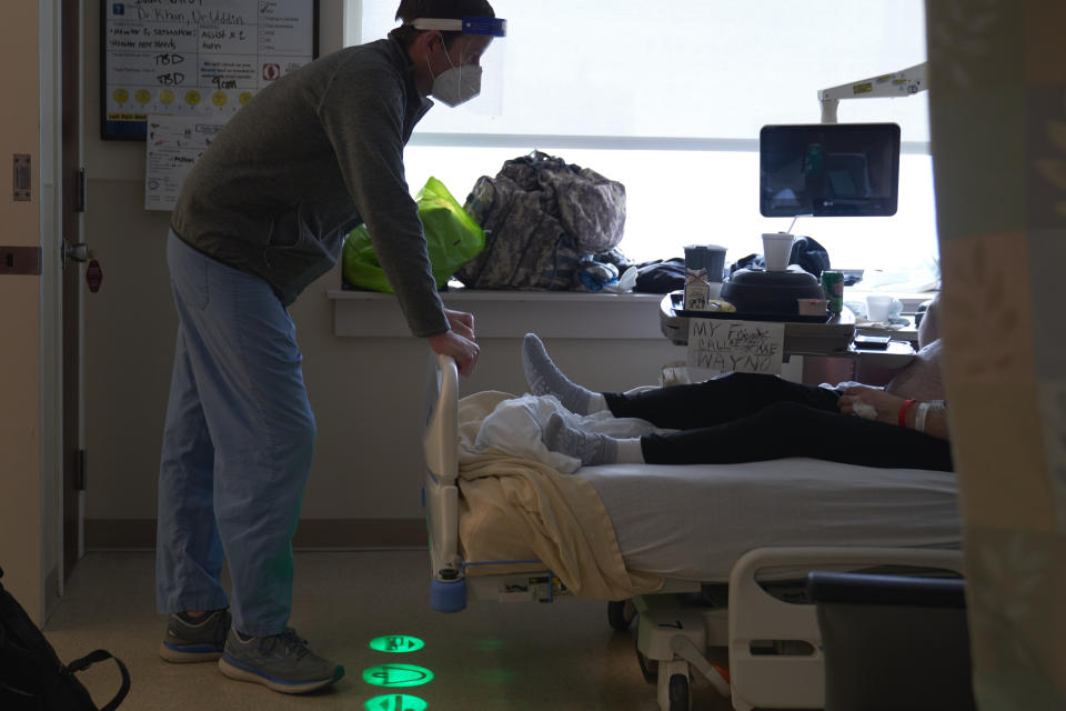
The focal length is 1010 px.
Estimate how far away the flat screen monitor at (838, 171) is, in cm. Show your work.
Edge pixels: (759, 171), (899, 170)
Physical size ≈ 35.3 cm
Size in the image = √((899 - 759)² + (171 - 170)²) = 140 px
Distance from the camera = focal length × physical size / size in the image = 1010 × 35.3 / 140 = 254.7 cm
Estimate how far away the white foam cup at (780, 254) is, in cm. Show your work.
Edge pixels: (778, 232), (777, 271)
Physical size ≈ 9.2 cm
Size in the image = √((778 - 777)² + (271 - 232)²) = 39 px
Distance from the camera = focal length × physical size / size in the image = 1010 × 9.2 / 39 = 238.3 cm
